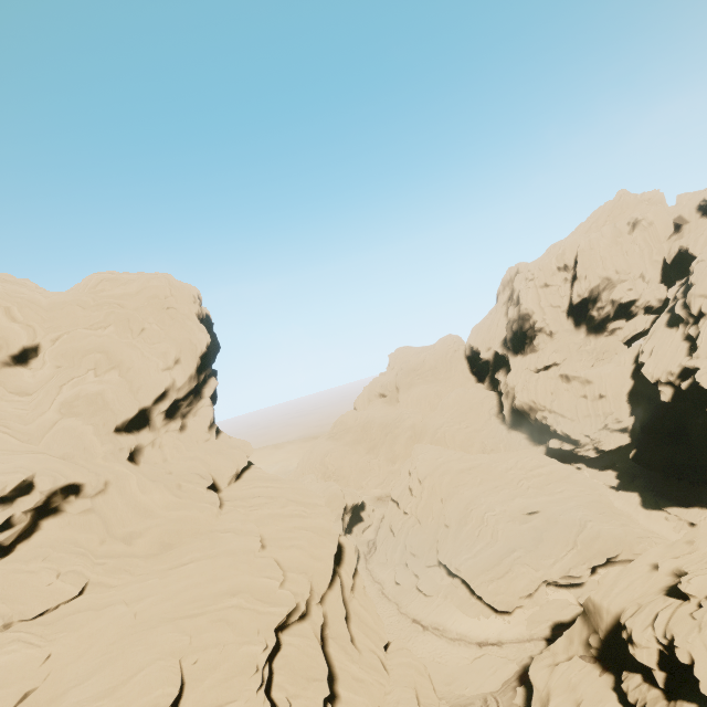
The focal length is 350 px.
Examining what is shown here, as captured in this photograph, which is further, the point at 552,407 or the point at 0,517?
the point at 552,407

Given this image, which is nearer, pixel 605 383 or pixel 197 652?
pixel 197 652

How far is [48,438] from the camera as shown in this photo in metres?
23.7

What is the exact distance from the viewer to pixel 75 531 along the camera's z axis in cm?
2220

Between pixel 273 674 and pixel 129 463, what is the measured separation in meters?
16.4

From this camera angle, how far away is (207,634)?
18766mm

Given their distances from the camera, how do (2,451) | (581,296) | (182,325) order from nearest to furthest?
(2,451) → (182,325) → (581,296)

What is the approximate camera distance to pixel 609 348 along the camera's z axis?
218 feet

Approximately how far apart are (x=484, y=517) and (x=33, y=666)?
39689 mm

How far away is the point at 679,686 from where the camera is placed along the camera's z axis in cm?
1644

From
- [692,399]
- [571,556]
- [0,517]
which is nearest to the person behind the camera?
[0,517]

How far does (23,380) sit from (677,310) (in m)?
77.1

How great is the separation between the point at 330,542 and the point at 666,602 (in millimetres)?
20453

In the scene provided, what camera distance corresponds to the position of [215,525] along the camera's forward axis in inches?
995

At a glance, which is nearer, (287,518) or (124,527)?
(124,527)

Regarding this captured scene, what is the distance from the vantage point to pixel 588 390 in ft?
198

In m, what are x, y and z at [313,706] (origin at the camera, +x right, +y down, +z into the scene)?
(-2.17, 18.99, 19.02)

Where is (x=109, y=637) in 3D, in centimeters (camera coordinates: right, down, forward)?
(-1256, 1467, 1823)

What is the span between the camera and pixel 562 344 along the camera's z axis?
66.0 meters

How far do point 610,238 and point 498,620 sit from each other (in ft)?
204

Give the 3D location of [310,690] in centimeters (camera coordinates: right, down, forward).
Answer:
(-234, 1860, 1948)

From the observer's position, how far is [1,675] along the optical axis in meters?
16.3

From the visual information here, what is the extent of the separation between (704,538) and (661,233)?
63328 mm
